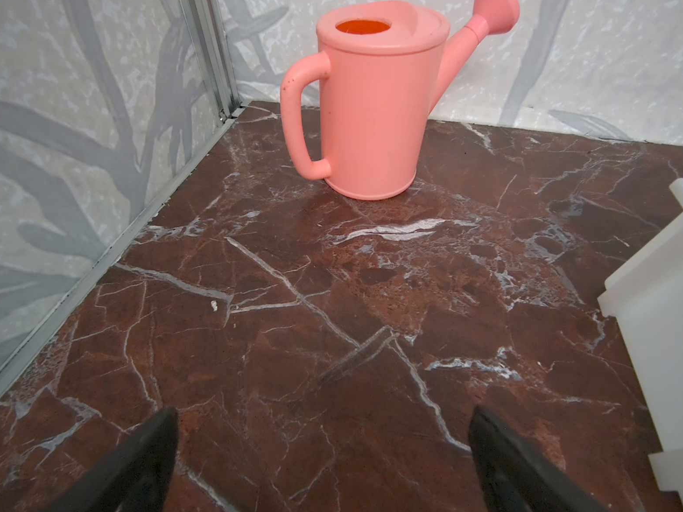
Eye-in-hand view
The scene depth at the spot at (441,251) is 242mm.
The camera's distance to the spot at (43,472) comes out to 144mm.
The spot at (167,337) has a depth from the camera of 192mm.
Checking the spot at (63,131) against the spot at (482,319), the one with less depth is the spot at (482,319).
